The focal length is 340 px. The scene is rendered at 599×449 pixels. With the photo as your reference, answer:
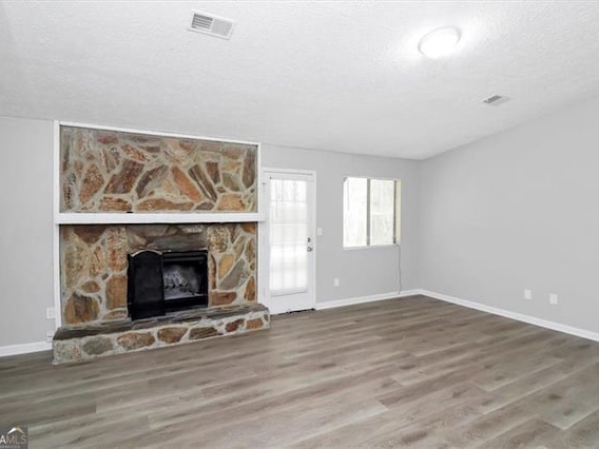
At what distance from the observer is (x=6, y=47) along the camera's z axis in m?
2.48

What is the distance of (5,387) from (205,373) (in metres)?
1.60

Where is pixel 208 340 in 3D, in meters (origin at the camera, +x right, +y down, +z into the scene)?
(-1.05, 1.33, 3.86)

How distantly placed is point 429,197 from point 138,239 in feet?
15.6

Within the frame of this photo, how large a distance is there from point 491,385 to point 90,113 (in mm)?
4590

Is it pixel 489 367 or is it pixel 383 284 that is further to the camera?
pixel 383 284

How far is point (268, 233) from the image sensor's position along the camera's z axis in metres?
4.83

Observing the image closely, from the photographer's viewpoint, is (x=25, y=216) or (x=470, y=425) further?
(x=25, y=216)

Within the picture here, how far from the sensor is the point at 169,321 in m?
3.78

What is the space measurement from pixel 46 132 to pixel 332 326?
13.0 ft

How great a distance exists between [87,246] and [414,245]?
5.10m

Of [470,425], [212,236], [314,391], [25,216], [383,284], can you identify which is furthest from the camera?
[383,284]

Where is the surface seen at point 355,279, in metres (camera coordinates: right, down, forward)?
(0.93, 0.91, 5.54)

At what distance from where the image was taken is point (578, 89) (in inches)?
146

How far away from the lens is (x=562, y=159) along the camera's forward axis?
420 centimetres

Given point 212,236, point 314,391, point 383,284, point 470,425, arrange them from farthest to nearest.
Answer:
point 383,284, point 212,236, point 314,391, point 470,425

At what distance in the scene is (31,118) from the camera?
3501 millimetres

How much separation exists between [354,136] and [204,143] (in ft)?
6.73

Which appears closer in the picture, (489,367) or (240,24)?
(240,24)

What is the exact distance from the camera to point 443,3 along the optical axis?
7.65ft

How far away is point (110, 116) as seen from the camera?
142 inches

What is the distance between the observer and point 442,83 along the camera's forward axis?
11.3 feet

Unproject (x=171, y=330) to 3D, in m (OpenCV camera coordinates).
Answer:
(-1.42, 1.17, 3.72)
